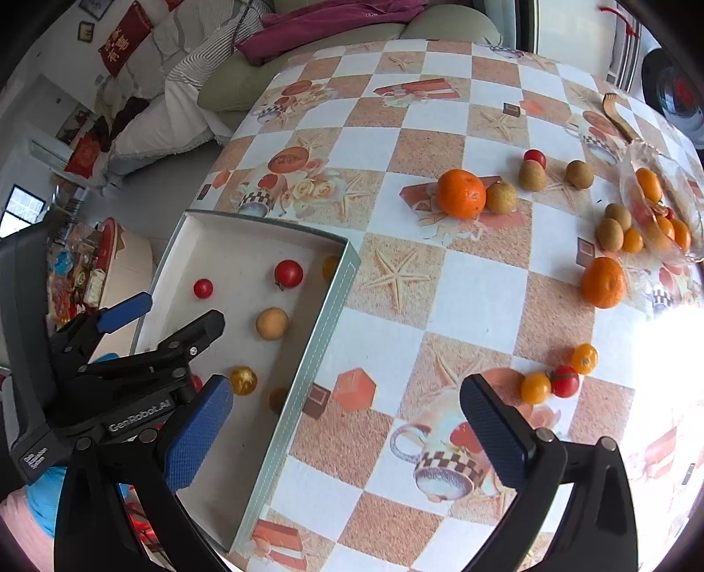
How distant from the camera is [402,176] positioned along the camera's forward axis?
21.5 centimetres

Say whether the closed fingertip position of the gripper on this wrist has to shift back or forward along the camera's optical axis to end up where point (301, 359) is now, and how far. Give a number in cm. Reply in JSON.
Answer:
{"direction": "forward", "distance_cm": 3.6}

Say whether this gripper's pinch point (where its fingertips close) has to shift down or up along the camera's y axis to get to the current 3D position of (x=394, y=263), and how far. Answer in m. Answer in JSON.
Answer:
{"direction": "up", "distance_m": 0.064}

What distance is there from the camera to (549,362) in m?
0.145

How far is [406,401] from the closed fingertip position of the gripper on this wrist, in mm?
67

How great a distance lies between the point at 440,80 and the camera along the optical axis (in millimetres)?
234

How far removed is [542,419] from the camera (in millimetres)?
136

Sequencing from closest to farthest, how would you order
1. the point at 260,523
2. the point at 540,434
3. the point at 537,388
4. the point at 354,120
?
the point at 540,434 → the point at 537,388 → the point at 260,523 → the point at 354,120

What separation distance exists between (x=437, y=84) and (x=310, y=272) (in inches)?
10.71

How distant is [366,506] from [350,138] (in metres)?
0.333

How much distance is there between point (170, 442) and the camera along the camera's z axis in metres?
0.060

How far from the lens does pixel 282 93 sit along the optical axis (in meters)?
0.320

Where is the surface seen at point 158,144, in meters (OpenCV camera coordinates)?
(-1.081, -0.898, 1.090)

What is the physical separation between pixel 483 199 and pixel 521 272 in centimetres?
5.9

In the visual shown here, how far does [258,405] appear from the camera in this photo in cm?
20.0

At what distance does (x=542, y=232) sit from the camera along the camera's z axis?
0.165 m

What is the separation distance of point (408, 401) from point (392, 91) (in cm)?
32.8

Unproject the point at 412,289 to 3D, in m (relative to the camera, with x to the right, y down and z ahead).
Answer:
(0.048, -0.008, 0.190)

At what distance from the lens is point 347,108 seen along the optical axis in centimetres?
26.3

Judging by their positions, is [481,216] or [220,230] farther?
[220,230]

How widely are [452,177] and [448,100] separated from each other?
5.89 inches

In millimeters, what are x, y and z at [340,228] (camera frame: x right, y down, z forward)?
(-4, -60, 222)

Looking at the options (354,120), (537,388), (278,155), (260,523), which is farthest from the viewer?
(278,155)

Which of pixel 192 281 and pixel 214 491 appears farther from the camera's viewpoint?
pixel 192 281

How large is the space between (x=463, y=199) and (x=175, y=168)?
6.432 feet

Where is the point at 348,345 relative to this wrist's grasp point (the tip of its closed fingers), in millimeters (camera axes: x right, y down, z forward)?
(1, -4, 66)

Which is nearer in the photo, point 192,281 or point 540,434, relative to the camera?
point 540,434
